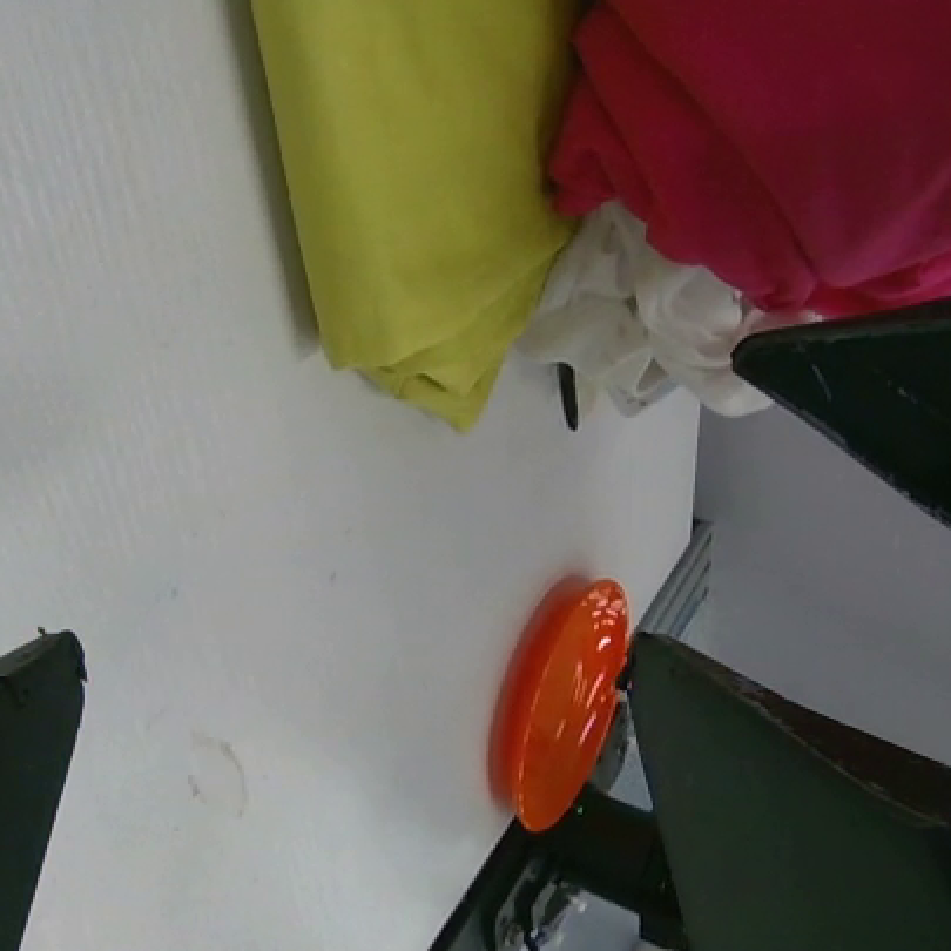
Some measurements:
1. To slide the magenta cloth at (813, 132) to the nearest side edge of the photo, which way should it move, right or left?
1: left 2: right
2
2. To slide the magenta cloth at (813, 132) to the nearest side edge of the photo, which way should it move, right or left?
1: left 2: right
2
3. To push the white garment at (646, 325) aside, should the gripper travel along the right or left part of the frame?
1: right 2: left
1
